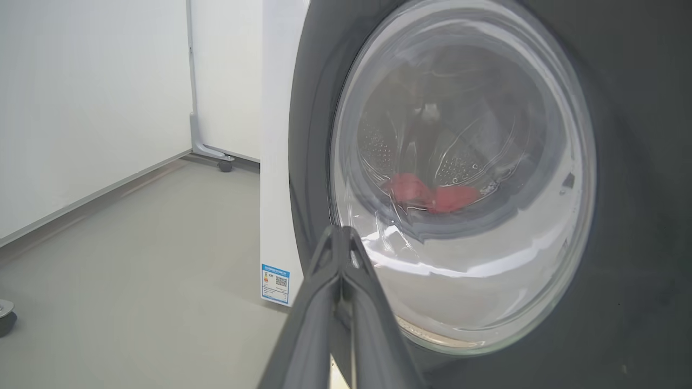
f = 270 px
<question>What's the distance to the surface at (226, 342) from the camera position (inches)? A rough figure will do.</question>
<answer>20 in</answer>
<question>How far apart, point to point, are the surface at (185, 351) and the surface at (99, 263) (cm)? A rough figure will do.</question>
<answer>31 cm</answer>
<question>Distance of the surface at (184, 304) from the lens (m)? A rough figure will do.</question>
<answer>0.55 m</answer>
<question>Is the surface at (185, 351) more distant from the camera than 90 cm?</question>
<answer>No</answer>
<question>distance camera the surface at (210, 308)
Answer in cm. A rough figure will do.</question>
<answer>56 cm</answer>
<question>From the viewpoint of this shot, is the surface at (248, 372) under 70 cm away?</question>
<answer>Yes</answer>
